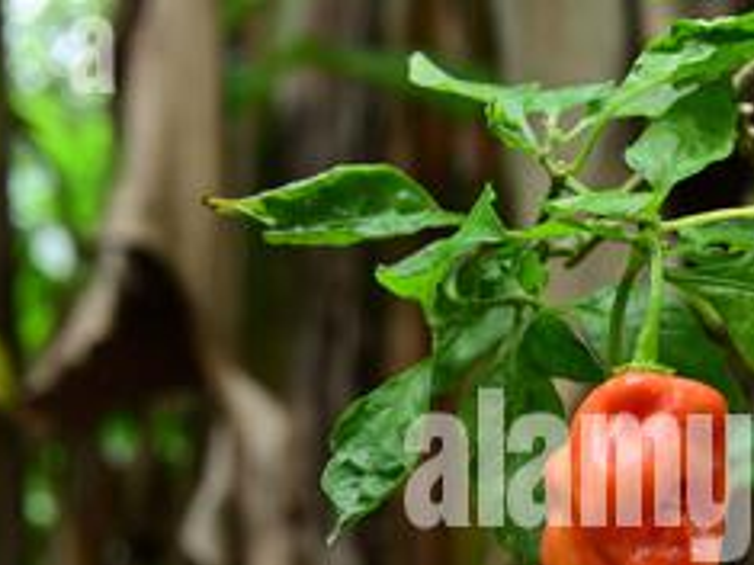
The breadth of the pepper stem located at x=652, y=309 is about 0.3 centimetres.
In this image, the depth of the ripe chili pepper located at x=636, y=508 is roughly 46.3 centimetres.
